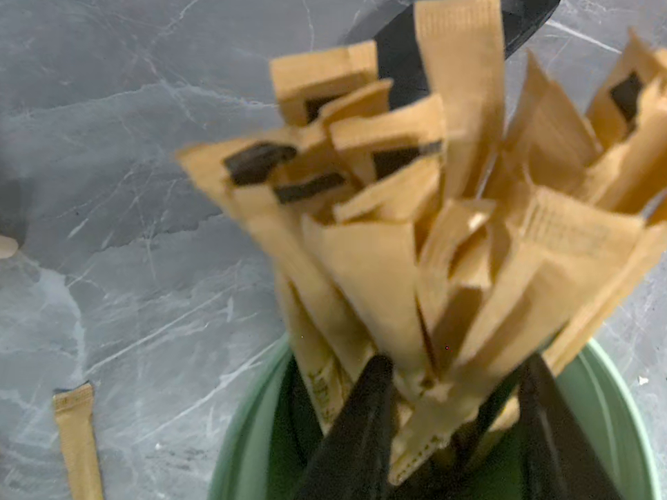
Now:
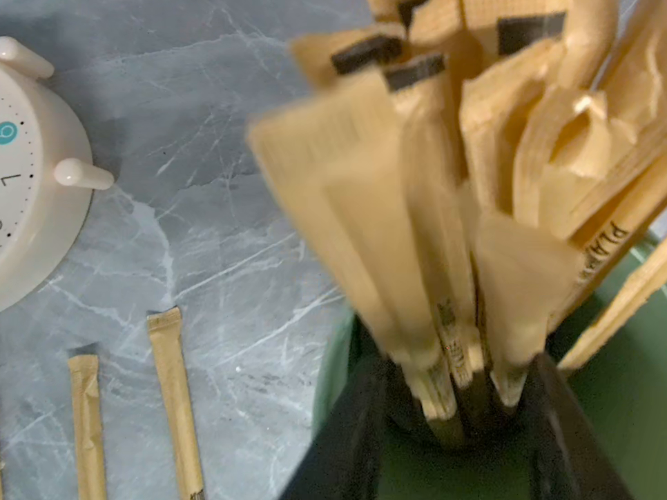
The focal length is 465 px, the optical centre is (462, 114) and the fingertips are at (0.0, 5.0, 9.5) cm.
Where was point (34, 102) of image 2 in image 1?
out of view
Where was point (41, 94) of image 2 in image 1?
out of view
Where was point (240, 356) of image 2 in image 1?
[160, 432]
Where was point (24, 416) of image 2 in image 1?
out of view
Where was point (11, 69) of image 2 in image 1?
out of view
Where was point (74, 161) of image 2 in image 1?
out of view
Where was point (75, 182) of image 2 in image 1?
out of view
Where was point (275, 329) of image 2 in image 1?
[199, 398]
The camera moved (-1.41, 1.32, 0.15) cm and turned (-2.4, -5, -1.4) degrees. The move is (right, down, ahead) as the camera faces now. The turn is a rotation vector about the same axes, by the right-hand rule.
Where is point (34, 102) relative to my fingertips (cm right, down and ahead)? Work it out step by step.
Match in image 1: out of view, so can't triangulate
Depth by eye ≈ 21.9 cm
Right of the camera = (x - centre x) × depth / focal length = (34 - 462) × 21.9 / 465 = -20.2 cm
Down from the camera = (y - centre y) × depth / focal length = (102 - 114) × 21.9 / 465 = -0.6 cm
From the fingertips = (right, down, depth) - fingertips = (-20.2, -0.6, 21.9) - (0.0, 5.0, 9.5) = (-20.2, -5.6, 12.4) cm
Between the fingers? no
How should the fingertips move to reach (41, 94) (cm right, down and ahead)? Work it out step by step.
Match in image 1: out of view, so can't triangulate
Depth by eye ≈ 22.9 cm
Right of the camera = (x - centre x) × depth / focal length = (41 - 462) × 22.9 / 465 = -20.7 cm
Down from the camera = (y - centre y) × depth / focal length = (94 - 114) × 22.9 / 465 = -1.0 cm
From the fingertips = (right, down, depth) - fingertips = (-20.7, -1.0, 22.9) - (0.0, 5.0, 9.5) = (-20.7, -6.0, 13.4) cm
Between the fingers? no
